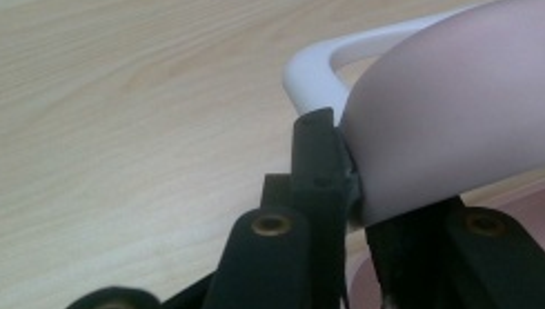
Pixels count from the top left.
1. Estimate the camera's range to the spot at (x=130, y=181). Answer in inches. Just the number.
13.6
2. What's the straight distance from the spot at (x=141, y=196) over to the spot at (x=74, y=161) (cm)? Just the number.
5.4
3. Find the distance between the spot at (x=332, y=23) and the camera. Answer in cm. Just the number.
37.0
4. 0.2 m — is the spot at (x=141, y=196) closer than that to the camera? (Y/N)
N.
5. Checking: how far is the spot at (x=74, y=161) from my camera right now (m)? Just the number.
0.350
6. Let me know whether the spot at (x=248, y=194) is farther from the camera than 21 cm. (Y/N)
Y.
